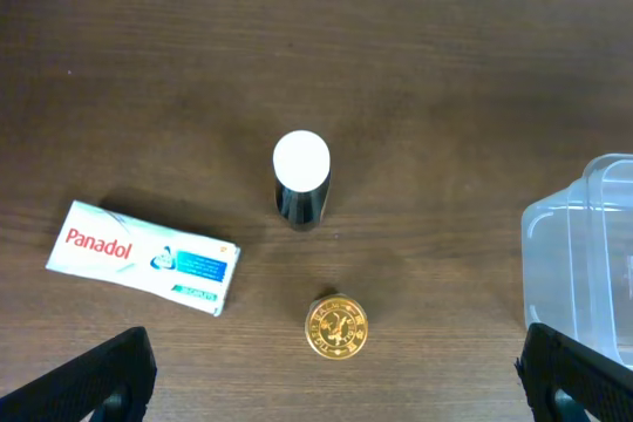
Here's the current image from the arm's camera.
What's the approach distance from the fingertips to the gold round lid? Tell me briefly. Roughly 4.6 inches.
Report fingertip-to-white cap range. Tell me briefly. Something like 4.9 inches.
Would a 10 inches advance of the TCP along its approach vector fall short of the container located at [619, 232]? (yes/no) no
Is the container located at [619, 232] to your left, gripper-wise? (yes/no) no
How far do the fingertips need to slide left or right to match up with the gold round lid? Tell me briefly. Just about 0.1 inches left.
